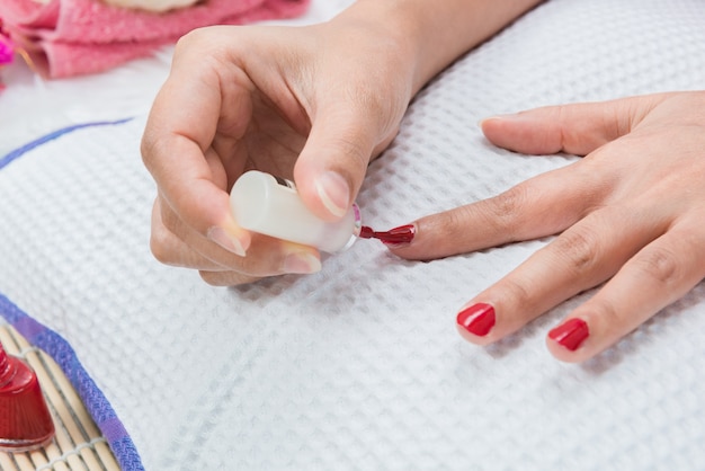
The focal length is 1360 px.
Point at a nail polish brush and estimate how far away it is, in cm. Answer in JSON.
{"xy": [295, 218], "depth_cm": 41.9}
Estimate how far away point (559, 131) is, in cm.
50.7
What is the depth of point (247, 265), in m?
0.45
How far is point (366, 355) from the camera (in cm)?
44.6
